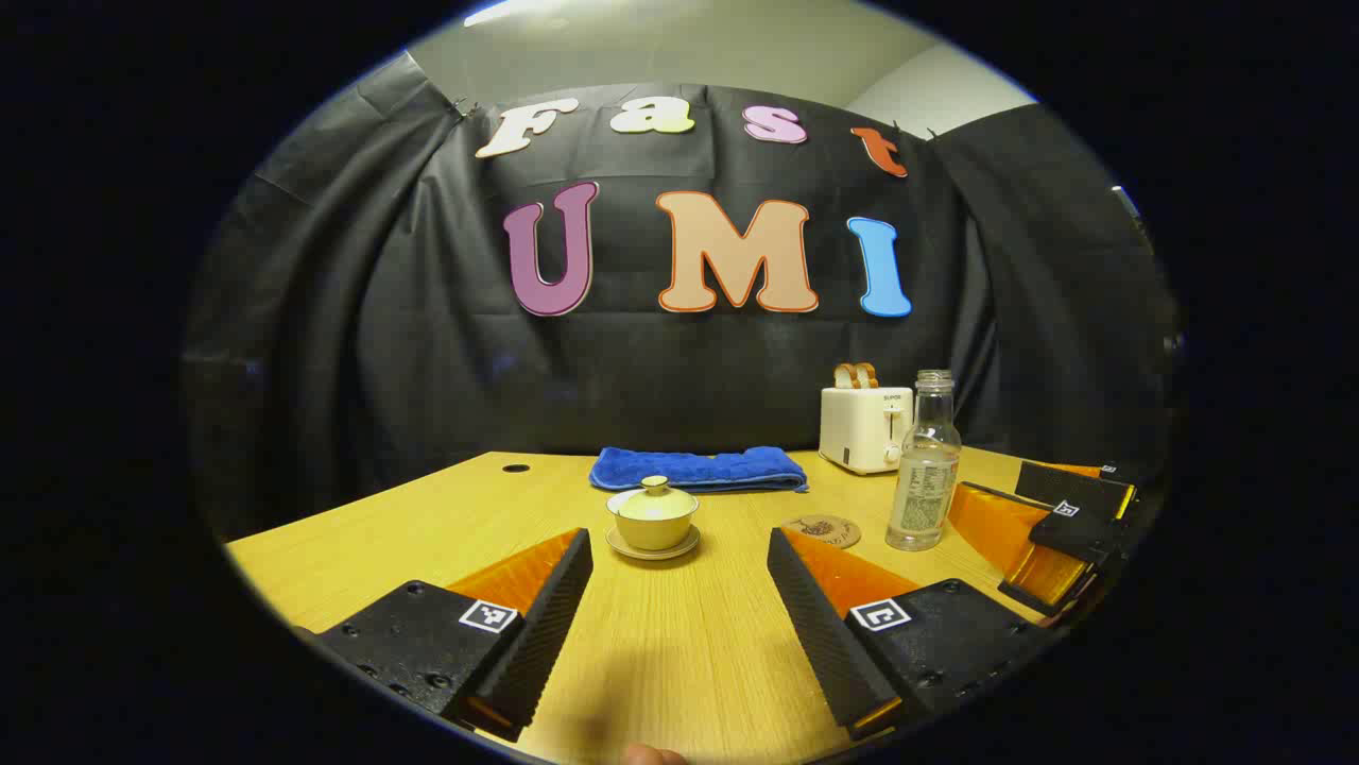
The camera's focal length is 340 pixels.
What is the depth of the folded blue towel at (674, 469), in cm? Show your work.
Real size: about 31.5 cm
Opposite edges: (591, 469), (802, 469)
Apparent size = 802 - 591 = 211 px
Distance = focal length * real size / apparent size = 340 * 31.5 / 211 = 50.8 cm
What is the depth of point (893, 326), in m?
0.654
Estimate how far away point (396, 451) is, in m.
0.551
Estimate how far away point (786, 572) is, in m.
0.115
